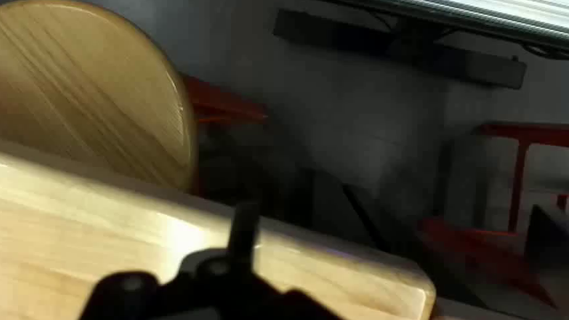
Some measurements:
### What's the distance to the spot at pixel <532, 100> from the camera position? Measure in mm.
~1195mm

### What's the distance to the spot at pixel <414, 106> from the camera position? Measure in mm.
~1224mm

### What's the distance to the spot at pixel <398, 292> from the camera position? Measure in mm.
~230mm

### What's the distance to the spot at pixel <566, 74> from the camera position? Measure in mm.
~1182mm

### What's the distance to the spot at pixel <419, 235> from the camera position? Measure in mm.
~1213mm

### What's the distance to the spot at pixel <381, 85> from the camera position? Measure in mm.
~1229mm

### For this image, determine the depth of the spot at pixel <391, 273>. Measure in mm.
~231mm

